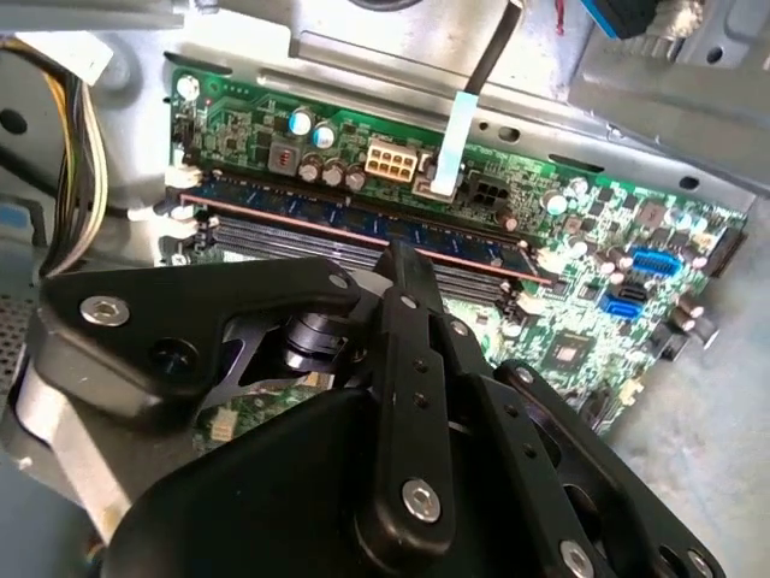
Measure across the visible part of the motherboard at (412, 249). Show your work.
Actual span ≈ 23.5 cm
Endpoints: (188, 188), (715, 333)
Span in pixels = √((715 − 188)² + (333 − 188)²) = 547 px
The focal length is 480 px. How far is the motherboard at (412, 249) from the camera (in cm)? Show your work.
Distance = focal length × actual span / span in pixels = 480 × 23.5 / 547 = 20.6 cm
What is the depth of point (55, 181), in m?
0.203
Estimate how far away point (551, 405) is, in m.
0.110
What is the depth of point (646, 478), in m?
0.241
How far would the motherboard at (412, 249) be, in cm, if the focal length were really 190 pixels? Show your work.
Distance = focal length × actual span / span in pixels = 190 × 23.5 / 547 = 8.2 cm
